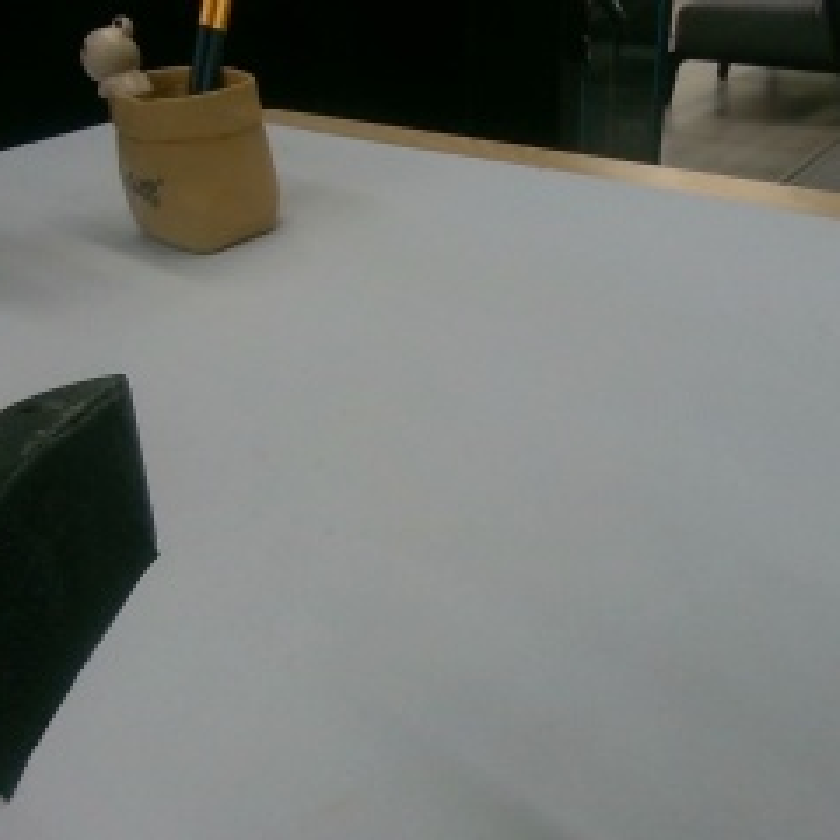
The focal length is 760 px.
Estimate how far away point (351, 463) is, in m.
0.244
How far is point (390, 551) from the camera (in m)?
0.210
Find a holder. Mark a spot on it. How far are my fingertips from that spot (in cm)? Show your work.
Where the fingertips would meet: pixel (531, 464), depth: about 11.2 cm
Holder: pixel (197, 159), depth: about 36.6 cm
Forward = object depth - fingertip depth = 36.6 - 11.2 = 25.4 cm
Right of the fingertips: about -14.1 cm
Down from the fingertips: about -13.2 cm
Straight-line distance = sqrt(forward^2 + right^2 + down^2) = sqrt(25.4^2 + (-14.1)^2 + (-13.2)^2) = 31.9 cm
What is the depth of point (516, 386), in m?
0.275
